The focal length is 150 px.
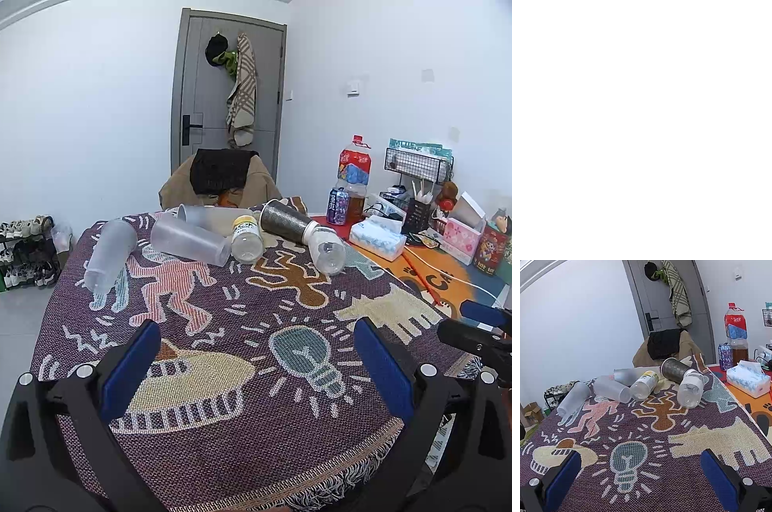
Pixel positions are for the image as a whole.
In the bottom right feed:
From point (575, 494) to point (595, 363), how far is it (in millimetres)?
1935

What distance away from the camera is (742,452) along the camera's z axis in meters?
0.21

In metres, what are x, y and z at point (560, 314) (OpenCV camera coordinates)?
(-1.164, -1.055, 1.694)

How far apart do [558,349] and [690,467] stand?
224.6 centimetres

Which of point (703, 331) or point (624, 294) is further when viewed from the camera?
point (703, 331)

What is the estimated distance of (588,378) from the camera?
2.06 metres

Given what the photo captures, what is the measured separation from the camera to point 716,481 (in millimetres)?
77

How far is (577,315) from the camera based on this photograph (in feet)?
5.64

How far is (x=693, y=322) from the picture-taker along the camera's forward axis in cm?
174.0

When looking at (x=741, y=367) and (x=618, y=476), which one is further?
(x=741, y=367)

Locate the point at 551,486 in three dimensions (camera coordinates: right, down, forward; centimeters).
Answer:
(-5.3, 5.4, 5.7)

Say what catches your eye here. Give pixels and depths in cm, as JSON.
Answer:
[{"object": "dark glittery cup", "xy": [675, 370], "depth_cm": 52.4}, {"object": "big drink bottle", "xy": [737, 334], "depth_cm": 53.3}, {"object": "soda can", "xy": [725, 356], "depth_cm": 56.0}, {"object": "tissue pack", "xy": [749, 381], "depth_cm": 37.0}]

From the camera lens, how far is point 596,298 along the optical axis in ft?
5.40

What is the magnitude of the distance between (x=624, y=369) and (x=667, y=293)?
1518 mm

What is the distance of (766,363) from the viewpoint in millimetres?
540

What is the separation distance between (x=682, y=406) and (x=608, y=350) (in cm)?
170.9

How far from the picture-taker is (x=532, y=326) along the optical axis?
5.644ft

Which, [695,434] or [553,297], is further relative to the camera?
[553,297]
